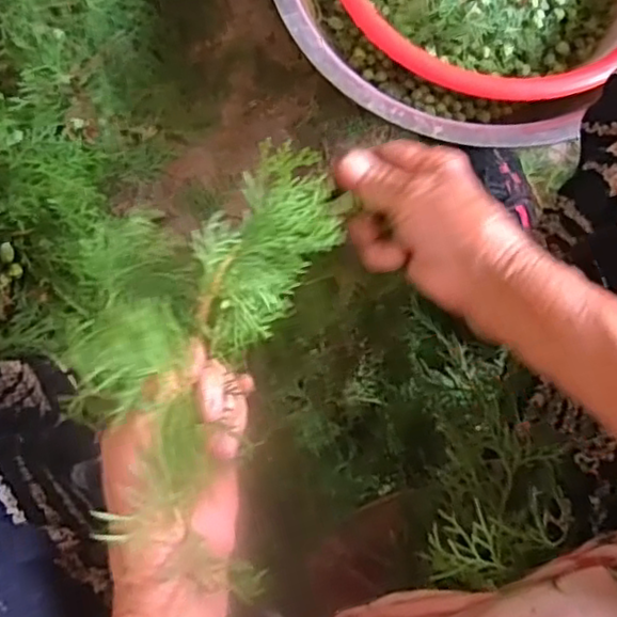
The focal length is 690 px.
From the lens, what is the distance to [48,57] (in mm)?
701

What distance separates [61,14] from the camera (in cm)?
71.7

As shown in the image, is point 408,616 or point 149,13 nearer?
point 408,616

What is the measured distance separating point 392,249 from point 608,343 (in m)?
0.128

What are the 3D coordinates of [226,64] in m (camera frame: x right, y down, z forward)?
(-0.096, -0.289, 0.775)

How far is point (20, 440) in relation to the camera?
0.411m

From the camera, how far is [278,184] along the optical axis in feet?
1.149

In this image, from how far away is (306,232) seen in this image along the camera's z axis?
0.363m

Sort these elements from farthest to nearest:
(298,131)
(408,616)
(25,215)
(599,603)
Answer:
1. (298,131)
2. (25,215)
3. (408,616)
4. (599,603)

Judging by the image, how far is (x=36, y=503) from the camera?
38.3 cm

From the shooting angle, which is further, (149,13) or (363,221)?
(149,13)

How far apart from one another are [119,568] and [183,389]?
0.286 feet

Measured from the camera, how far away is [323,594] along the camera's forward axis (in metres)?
0.463

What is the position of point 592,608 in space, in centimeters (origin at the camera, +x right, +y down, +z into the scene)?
(12.2, 12.5, 31.6)

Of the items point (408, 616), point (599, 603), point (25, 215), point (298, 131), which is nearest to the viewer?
point (599, 603)

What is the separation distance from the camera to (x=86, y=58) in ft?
2.393

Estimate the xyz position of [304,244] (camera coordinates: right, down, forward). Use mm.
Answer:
(-2, -36, 365)

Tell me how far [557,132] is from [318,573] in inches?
16.04

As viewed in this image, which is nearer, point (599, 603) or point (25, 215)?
point (599, 603)

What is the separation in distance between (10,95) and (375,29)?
399 millimetres

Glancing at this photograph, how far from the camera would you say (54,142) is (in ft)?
2.308

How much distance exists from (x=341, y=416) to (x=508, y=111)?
38.1cm

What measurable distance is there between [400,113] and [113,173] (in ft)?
1.079
